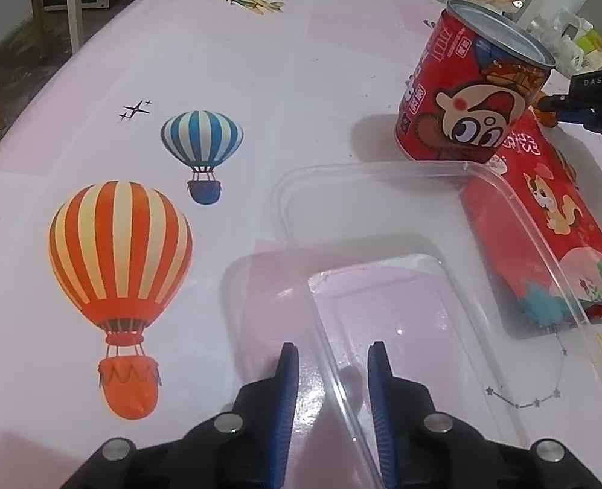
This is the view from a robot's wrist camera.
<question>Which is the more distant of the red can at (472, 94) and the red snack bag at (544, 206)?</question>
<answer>The red snack bag</answer>
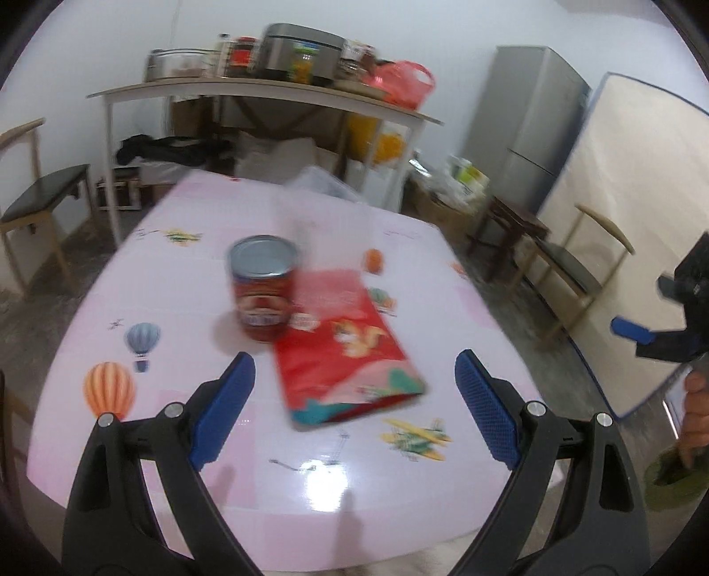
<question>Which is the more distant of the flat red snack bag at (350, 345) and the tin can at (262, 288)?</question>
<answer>The flat red snack bag</answer>
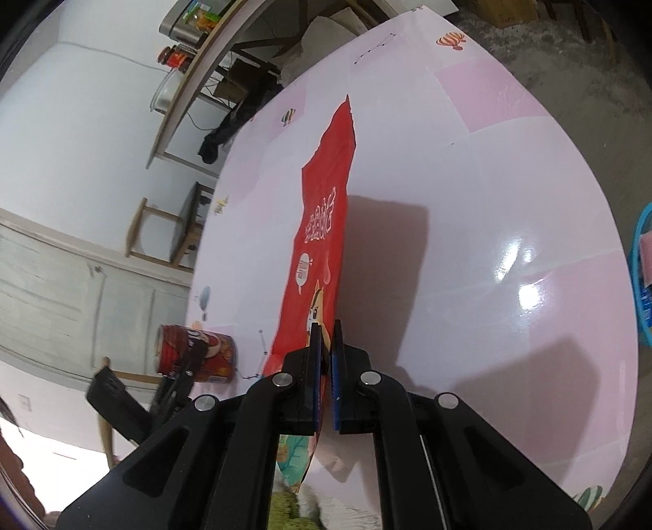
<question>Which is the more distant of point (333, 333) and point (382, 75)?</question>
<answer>Point (382, 75)</answer>
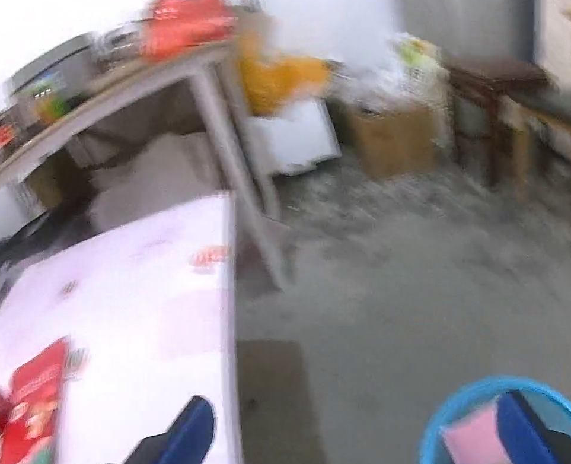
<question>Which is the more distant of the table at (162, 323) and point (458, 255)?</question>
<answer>Point (458, 255)</answer>
